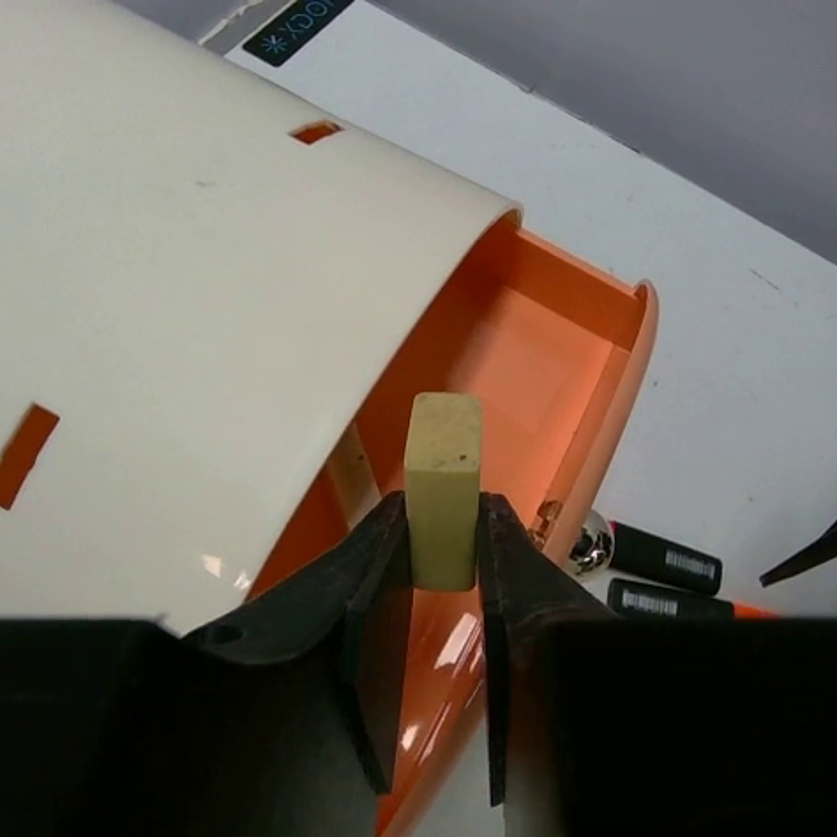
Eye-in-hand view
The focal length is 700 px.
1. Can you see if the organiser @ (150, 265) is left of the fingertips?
Yes
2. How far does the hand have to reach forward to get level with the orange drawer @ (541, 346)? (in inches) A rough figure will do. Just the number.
4
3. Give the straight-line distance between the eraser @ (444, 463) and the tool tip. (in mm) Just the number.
29
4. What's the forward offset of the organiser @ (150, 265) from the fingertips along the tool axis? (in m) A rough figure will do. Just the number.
0.04
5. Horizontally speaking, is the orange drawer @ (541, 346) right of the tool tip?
Yes
